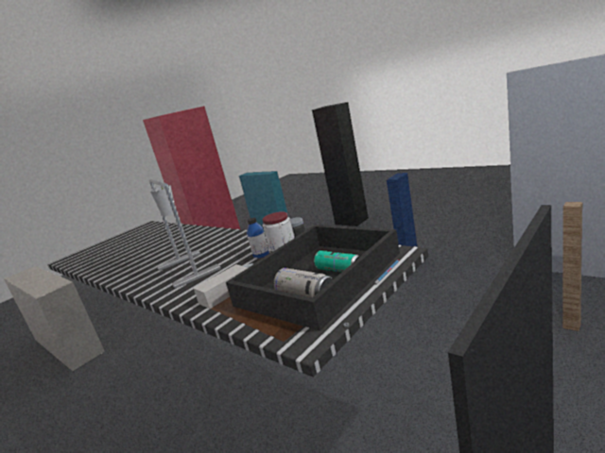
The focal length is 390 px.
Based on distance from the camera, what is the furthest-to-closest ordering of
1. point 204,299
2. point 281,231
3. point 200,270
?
point 200,270 → point 281,231 → point 204,299

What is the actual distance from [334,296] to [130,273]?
0.928 m

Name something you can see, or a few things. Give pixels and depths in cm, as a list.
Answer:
- jar (301,282): 96.4 cm
- block (216,287): 109.0 cm
- bottle (256,239): 132.7 cm
- cup (162,200): 127.9 cm

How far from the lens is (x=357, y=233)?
1.199 m

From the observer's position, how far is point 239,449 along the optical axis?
1762 millimetres

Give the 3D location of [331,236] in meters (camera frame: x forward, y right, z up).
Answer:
(1.272, 0.093, -0.032)

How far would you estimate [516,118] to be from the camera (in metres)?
2.315

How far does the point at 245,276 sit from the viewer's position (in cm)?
107.6

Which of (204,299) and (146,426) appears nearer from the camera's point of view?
(204,299)

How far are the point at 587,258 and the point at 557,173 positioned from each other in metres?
0.556

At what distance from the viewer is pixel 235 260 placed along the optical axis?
1.380 m

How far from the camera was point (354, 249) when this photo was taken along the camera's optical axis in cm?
123.4

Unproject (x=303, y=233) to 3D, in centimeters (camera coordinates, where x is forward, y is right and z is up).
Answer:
(126.0, 0.5, -2.3)

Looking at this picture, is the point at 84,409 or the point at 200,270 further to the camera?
the point at 84,409

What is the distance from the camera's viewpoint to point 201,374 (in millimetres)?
2329

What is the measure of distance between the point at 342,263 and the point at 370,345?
52.44 inches

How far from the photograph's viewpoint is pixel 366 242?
46.90 inches

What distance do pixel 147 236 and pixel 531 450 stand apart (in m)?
1.707
